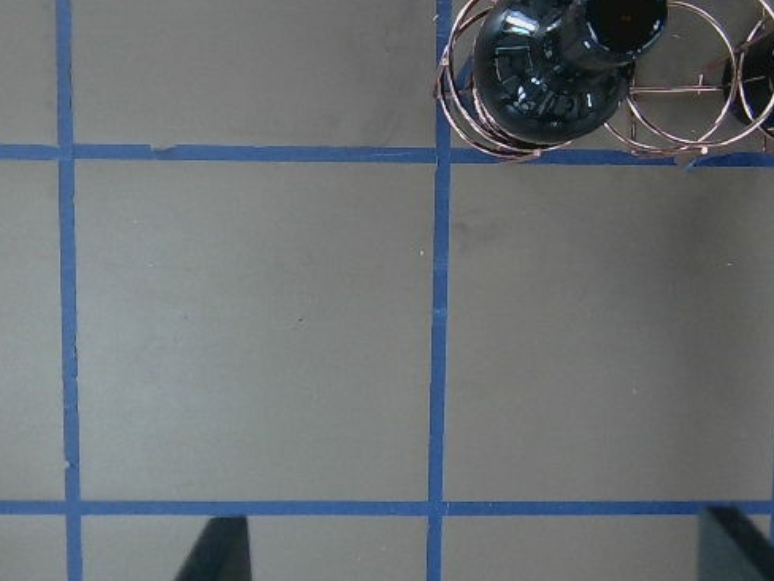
Prompt: How far do the arm's fingertips sit from the bottle at column 567, row 88, in millimeters? Roughly is fine. Answer in a sentence.
Response: Right now, the bottle at column 567, row 88 is 196 mm from the gripper tips.

